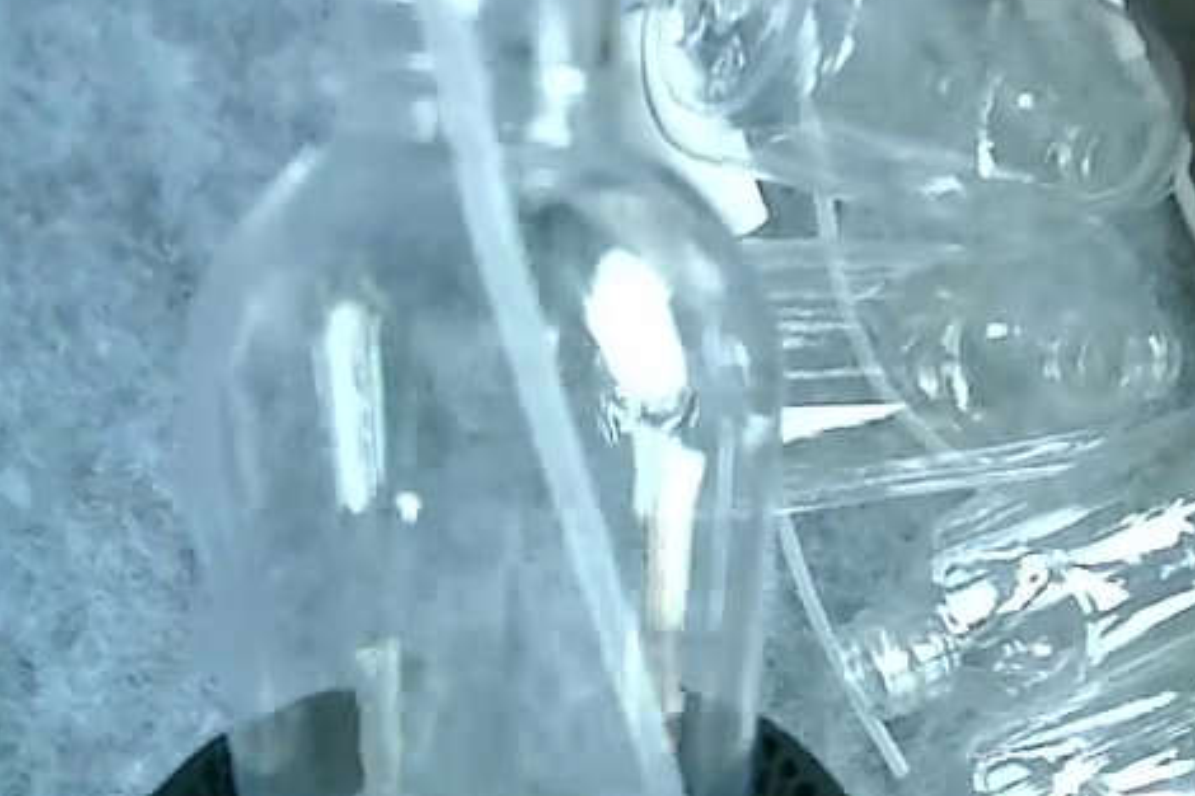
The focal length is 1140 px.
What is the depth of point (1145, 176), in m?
0.232
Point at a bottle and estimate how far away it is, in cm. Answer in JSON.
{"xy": [362, 405], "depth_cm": 15.7}
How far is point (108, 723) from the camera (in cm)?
18.1
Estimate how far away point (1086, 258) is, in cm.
23.2
